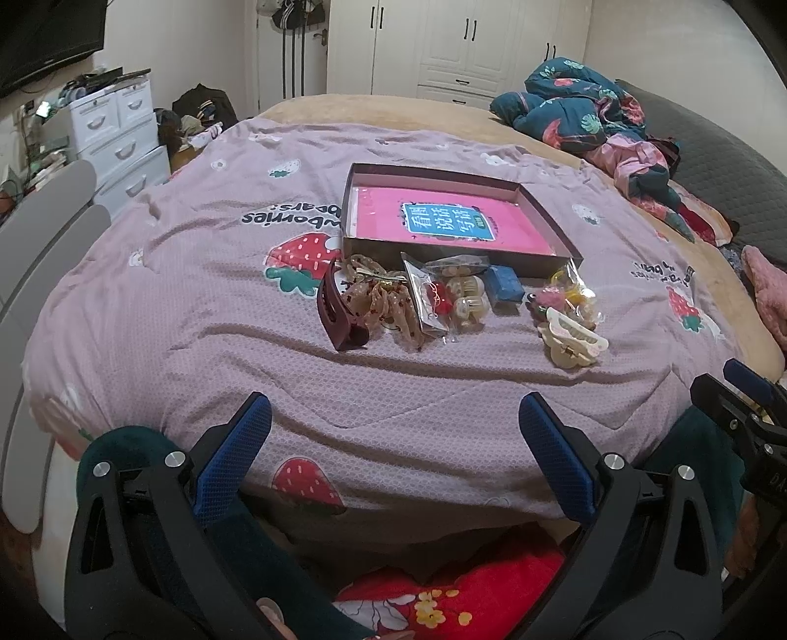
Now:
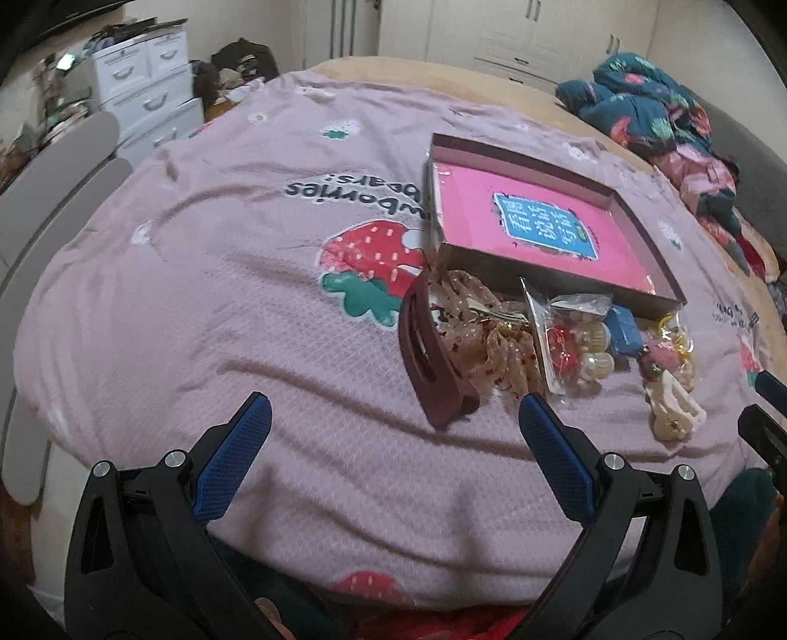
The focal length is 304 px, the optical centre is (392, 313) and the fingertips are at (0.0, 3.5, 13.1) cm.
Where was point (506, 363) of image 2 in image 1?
[388, 306]
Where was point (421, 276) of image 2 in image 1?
[331, 262]
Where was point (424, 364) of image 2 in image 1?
[330, 313]
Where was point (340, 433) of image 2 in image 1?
[276, 359]
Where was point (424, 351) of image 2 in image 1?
[331, 306]
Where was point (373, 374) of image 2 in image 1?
[299, 324]
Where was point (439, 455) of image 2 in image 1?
[343, 369]
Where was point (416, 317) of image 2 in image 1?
[325, 286]
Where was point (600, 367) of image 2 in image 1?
[472, 305]
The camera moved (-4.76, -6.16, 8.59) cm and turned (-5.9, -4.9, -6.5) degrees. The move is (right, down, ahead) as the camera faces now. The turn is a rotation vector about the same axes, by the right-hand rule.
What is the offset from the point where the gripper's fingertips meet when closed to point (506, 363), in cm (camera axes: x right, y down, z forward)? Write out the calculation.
Same point in image 1: (388, 306)
Lens distortion: too large to triangulate
Depth ≈ 16.9 cm
Right of the camera ≈ 6.7 cm
Down from the camera ≈ 2.9 cm
From the fingertips = (right, down, depth) - fingertips = (6.7, 2.9, 16.9) - (0.0, 3.5, 13.1) = (6.7, -0.6, 3.8) cm
Would closing now pinch that exact spot? no
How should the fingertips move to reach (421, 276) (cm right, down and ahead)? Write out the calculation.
Same point in image 1: (331, 262)
Lens distortion: small
With the camera's turn undone = (331, 262) rotated by (5.9, 4.9, 6.5) degrees = (364, 225)
Parallax in x = 364 - 421 = -57 px
Pixels from centre = 364 - 392 = -28 px
Depth = (focal length · move right - pixels from centre · move ahead) / parallax = (304 · (-4.76) - (-28) · 8.59) / (-57) = (-1447.04 - (-240.52)) / (-57) = -1206.52 / (-57) = 21.2 cm
Right of the camera = (x - centre x) · depth / focal length = (421 - 392) · 21.2 / 304 = 2.0 cm
Down from the camera = (y - centre y) · depth / focal length = (276 - 313) · 21.2 / 304 = -2.6 cm
From the fingertips = (right, down, depth) - fingertips = (2.0, -2.6, 21.2) - (0.0, 3.5, 13.1) = (2.0, -6.1, 8.1) cm
Would closing now pinch that exact spot? no
